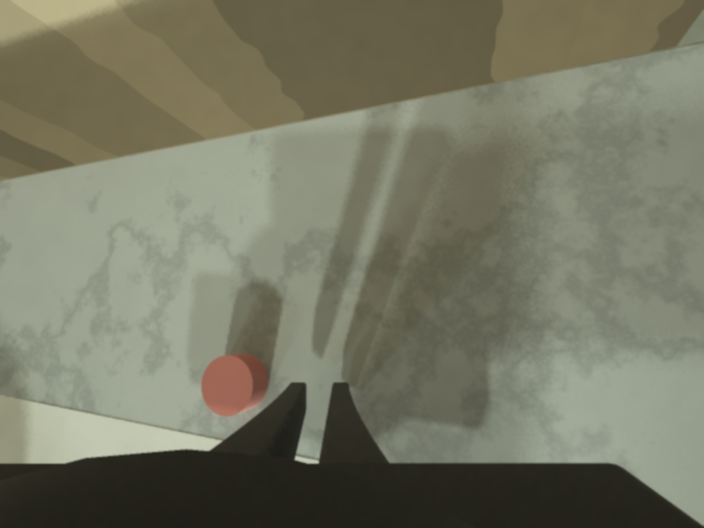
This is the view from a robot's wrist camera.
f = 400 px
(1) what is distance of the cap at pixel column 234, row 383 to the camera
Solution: ~15.2 cm
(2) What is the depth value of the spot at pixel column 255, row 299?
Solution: ~16.9 cm
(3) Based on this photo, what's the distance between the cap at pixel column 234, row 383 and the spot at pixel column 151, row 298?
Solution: ~6.4 cm
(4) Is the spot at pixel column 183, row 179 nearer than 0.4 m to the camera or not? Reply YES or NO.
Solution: YES
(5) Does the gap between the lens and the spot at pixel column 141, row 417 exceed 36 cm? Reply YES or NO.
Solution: NO
